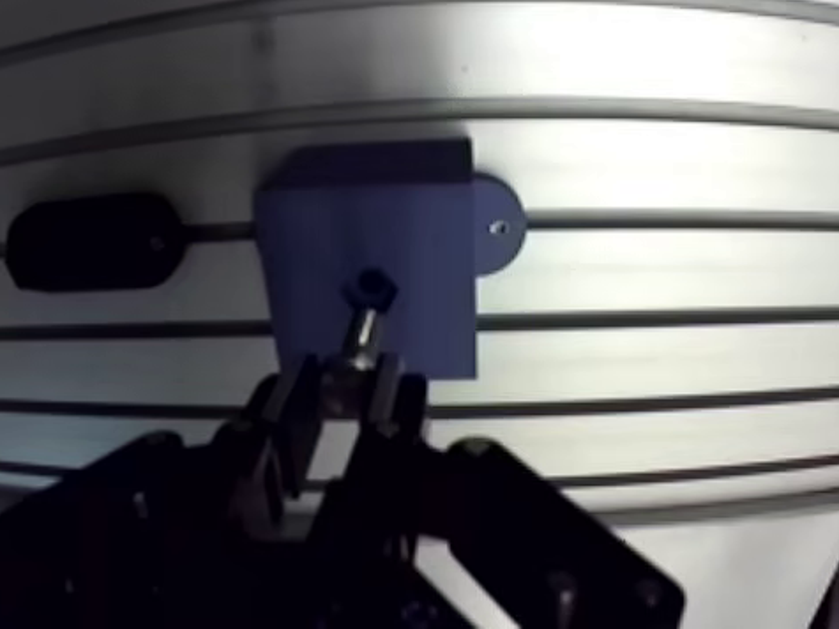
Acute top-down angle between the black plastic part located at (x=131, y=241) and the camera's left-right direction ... 1 degree
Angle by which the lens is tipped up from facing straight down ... 27 degrees
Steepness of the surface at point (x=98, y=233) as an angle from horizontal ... 18 degrees
